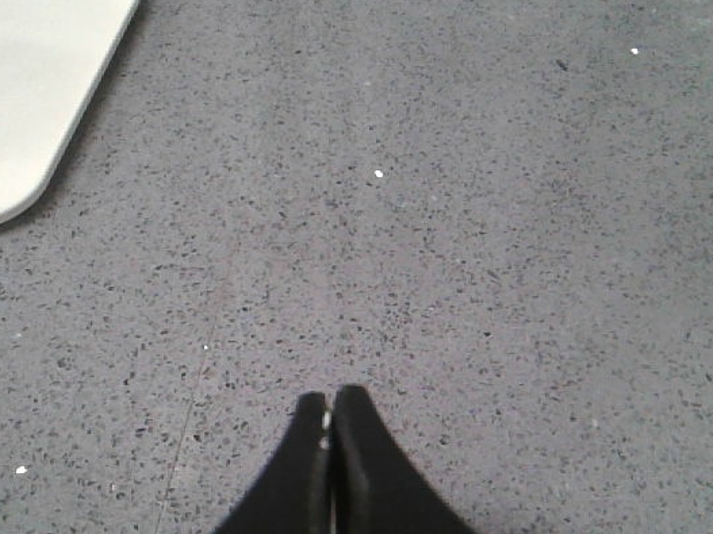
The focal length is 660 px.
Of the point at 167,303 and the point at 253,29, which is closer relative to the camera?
the point at 167,303

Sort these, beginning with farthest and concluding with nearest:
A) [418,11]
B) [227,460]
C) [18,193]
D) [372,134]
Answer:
1. [418,11]
2. [372,134]
3. [18,193]
4. [227,460]

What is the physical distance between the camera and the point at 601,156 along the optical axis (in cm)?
37.3

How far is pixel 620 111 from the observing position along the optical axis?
1.303 feet

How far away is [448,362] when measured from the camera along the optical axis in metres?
0.287

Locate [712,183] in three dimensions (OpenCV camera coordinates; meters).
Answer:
(0.190, -0.045, 0.368)

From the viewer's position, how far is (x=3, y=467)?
0.243 meters

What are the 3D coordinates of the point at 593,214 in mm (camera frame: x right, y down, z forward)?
(120, -27, 346)

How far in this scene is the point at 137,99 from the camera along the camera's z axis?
0.365 m

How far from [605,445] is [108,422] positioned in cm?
19.6

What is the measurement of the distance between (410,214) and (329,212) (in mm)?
41

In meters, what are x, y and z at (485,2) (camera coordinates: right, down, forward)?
(0.086, -0.179, 0.454)

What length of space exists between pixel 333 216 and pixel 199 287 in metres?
0.075

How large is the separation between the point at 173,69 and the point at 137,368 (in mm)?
193

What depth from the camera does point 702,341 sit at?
30.7cm

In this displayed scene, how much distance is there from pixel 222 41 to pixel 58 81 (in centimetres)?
9.8

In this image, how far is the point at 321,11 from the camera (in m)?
0.431

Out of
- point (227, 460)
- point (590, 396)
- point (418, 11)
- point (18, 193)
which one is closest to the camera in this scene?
point (227, 460)

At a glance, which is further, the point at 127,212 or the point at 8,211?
the point at 127,212

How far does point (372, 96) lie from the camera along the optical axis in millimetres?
385

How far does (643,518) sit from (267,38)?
323 millimetres

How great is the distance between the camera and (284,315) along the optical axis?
0.961ft

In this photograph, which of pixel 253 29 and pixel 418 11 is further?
pixel 418 11
